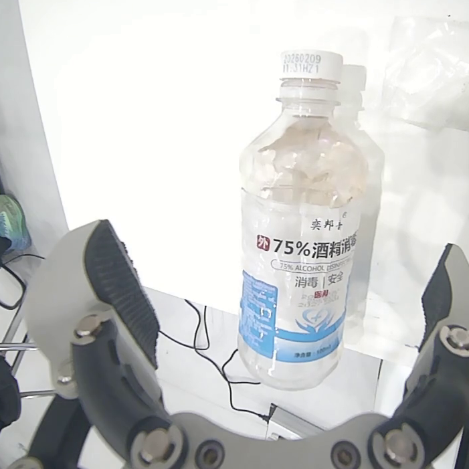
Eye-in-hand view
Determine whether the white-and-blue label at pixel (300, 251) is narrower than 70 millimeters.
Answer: Yes.
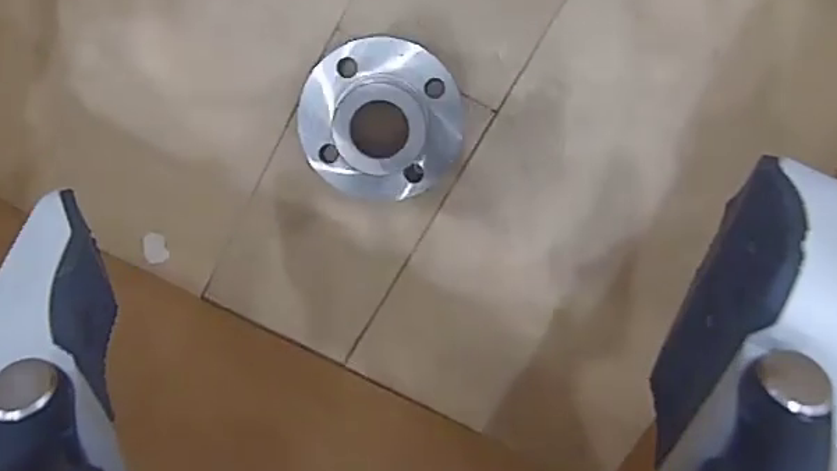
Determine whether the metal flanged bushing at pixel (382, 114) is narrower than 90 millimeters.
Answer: Yes.
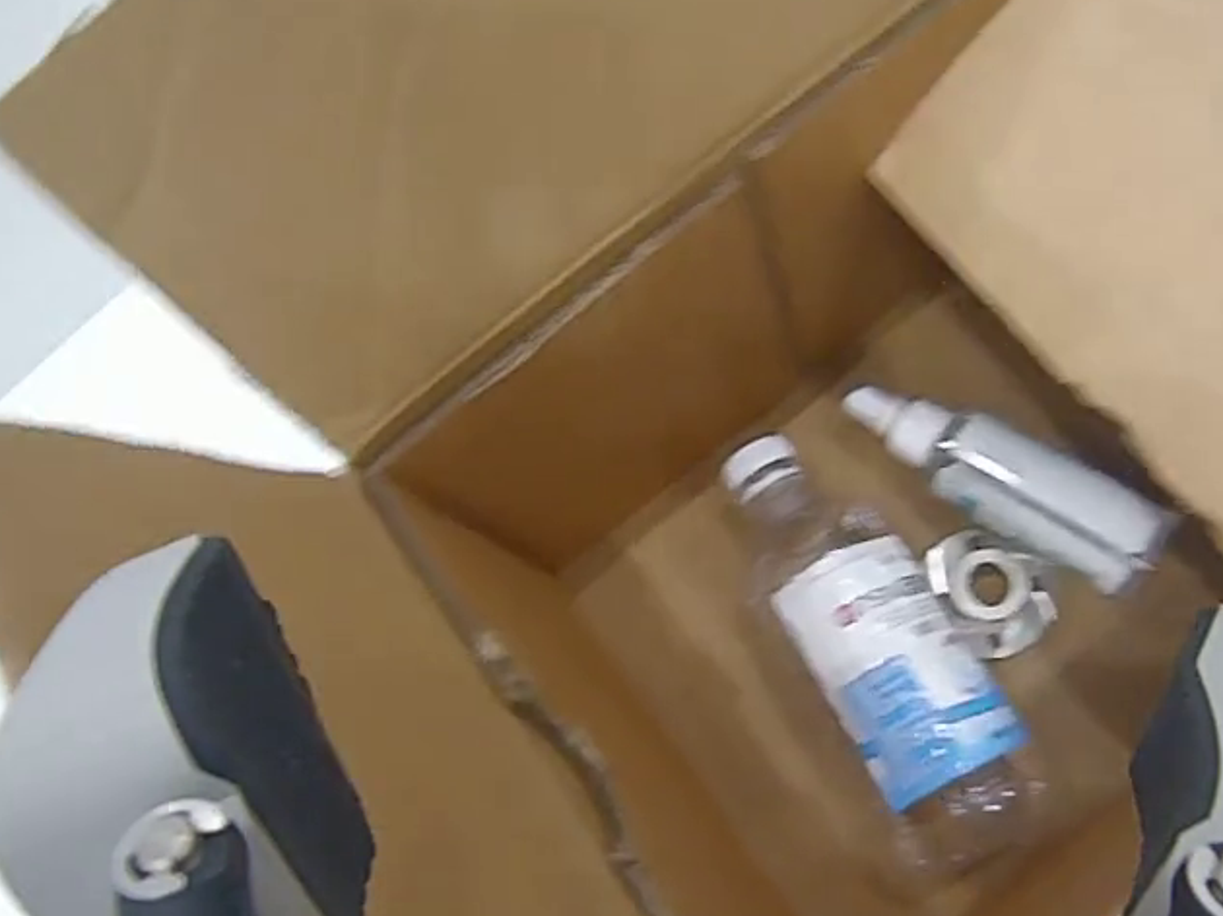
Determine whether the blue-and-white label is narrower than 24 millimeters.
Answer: No.
